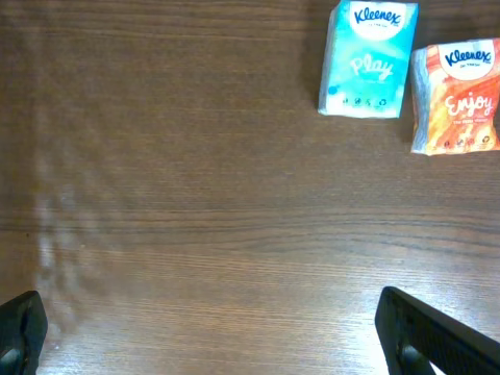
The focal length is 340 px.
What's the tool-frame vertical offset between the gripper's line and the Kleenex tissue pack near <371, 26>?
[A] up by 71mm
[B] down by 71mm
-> [A]
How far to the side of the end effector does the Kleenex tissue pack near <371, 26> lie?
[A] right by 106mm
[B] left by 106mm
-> [A]
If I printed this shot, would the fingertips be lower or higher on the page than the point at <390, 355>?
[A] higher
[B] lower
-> [A]
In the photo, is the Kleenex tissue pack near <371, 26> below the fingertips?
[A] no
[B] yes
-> [A]
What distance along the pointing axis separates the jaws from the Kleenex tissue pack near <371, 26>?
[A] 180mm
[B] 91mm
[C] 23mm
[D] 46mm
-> [A]
